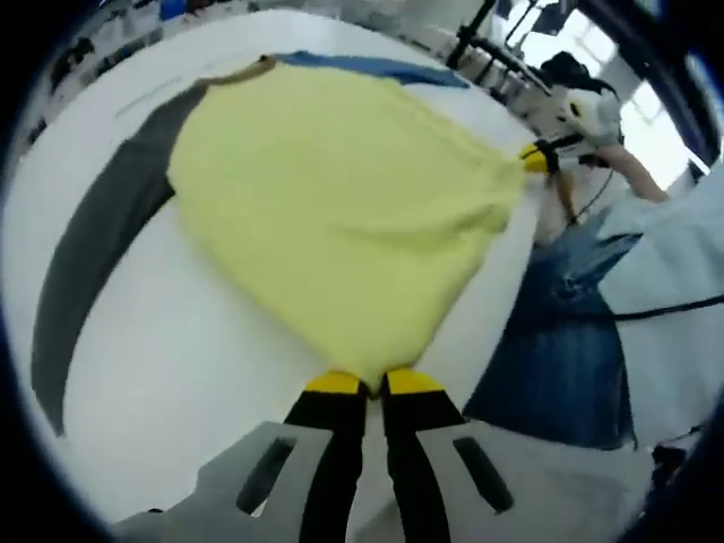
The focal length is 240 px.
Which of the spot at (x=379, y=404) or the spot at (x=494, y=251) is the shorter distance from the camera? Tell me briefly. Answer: The spot at (x=379, y=404) is closer.
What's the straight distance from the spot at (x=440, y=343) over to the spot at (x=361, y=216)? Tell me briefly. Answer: About 11.1 cm.
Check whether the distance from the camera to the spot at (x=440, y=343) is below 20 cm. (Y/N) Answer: Y
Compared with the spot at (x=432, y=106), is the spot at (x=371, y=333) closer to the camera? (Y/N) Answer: Y
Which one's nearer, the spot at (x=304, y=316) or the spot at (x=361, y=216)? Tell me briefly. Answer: The spot at (x=304, y=316) is the nearer one.
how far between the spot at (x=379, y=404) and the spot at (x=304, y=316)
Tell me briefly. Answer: approx 7.3 cm
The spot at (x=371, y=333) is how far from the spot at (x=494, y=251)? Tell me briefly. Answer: That's roughly 15.4 cm.
